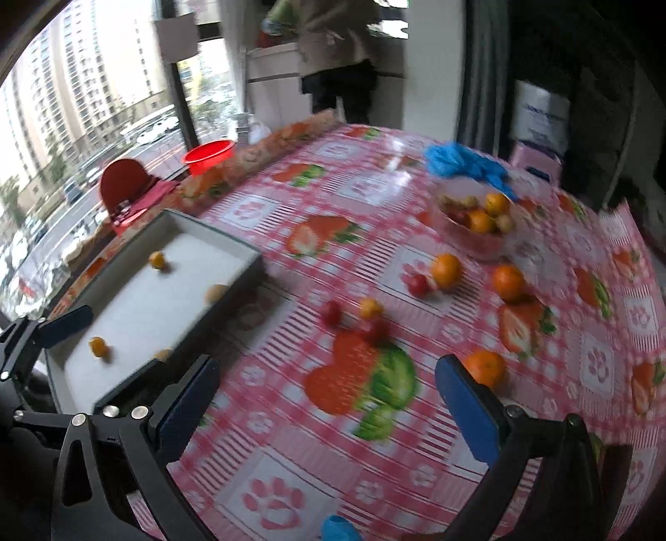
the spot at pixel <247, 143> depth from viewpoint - 151.5 cm.
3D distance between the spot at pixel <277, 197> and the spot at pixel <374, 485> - 37.6 cm.
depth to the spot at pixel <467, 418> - 7.5 cm.
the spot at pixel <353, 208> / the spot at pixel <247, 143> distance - 158.0 cm.
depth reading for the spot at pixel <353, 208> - 33.5 cm.
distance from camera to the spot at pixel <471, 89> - 75.9 cm.
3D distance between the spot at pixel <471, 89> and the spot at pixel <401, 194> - 100.9 cm.
